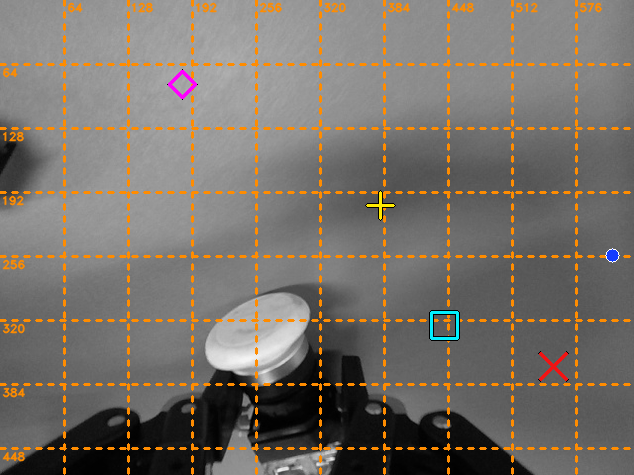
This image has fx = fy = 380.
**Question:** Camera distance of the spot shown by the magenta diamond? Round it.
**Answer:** 14 cm

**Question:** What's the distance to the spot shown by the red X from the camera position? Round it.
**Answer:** 16 cm

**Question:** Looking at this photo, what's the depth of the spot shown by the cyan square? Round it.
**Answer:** 16 cm

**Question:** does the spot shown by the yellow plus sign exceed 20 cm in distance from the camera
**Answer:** no

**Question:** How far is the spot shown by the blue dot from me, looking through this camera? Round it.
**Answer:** 15 cm

